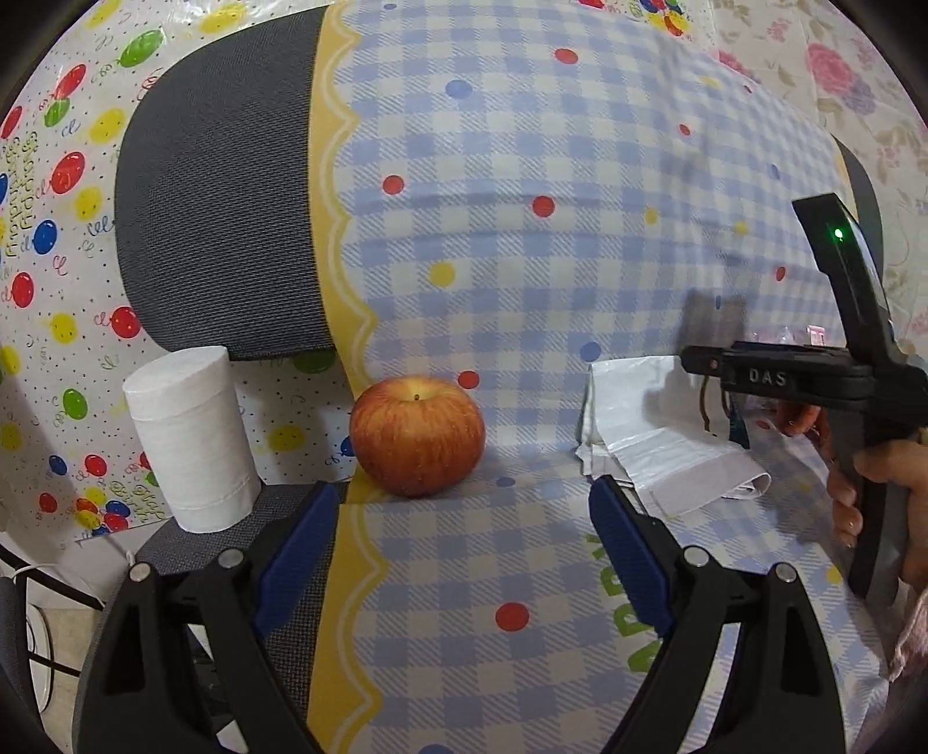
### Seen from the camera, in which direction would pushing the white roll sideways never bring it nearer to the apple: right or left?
Left

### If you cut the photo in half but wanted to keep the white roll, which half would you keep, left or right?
Left

